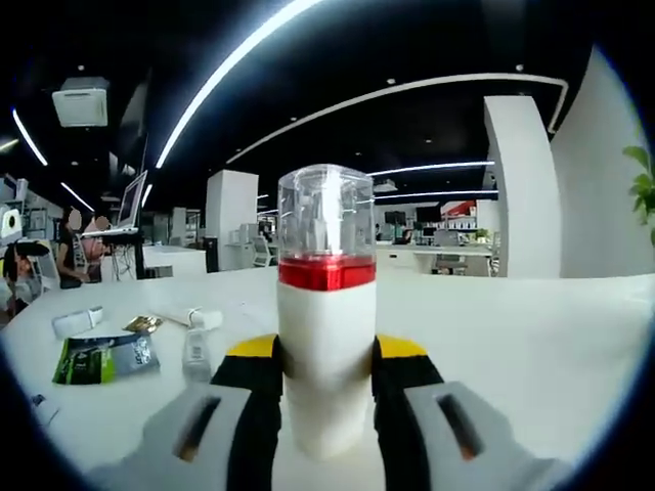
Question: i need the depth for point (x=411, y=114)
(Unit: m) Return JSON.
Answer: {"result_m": 2.52}

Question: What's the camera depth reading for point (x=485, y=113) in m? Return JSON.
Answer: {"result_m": 1.73}

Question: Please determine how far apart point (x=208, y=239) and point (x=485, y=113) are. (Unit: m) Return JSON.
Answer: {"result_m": 5.68}

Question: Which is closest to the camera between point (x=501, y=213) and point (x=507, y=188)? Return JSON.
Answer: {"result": "point (x=507, y=188)"}

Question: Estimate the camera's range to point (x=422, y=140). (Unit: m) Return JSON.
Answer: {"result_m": 3.17}

